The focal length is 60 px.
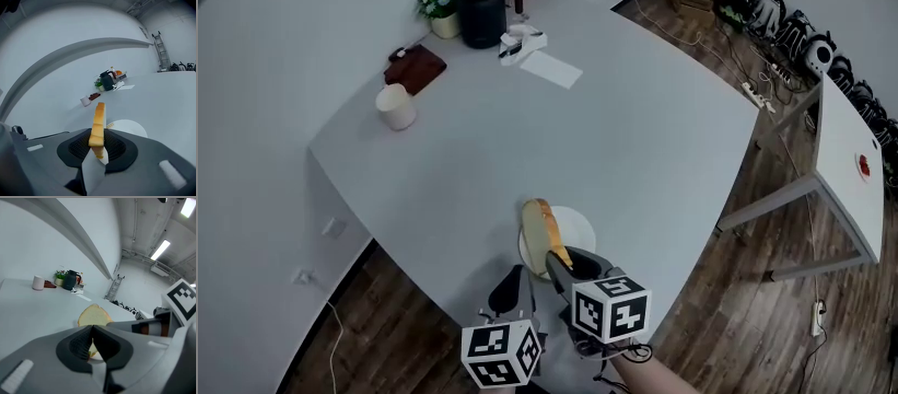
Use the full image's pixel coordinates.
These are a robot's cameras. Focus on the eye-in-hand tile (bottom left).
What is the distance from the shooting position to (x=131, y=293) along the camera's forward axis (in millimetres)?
3382

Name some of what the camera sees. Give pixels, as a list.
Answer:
- bread (93,315)

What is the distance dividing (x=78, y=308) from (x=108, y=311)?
285 millimetres

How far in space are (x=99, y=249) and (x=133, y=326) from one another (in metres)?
1.239

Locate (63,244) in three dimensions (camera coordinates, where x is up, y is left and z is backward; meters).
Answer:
(0.591, 0.367, -0.516)

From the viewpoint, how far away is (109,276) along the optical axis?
2.801m

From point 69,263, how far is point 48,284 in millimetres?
415

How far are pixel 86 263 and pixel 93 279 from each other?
56.5 cm

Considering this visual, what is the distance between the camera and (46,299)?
0.282 meters

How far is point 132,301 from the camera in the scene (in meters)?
3.387

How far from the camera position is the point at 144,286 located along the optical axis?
319.9cm

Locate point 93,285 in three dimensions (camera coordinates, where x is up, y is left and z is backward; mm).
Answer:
(304, 125, -1737)

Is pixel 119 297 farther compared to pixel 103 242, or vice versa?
pixel 119 297

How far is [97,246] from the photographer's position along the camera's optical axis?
34.27 inches

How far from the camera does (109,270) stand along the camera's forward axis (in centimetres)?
204.4

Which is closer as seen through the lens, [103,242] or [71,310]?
[71,310]

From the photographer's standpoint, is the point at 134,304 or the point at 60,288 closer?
the point at 60,288

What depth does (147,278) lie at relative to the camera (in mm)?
3123
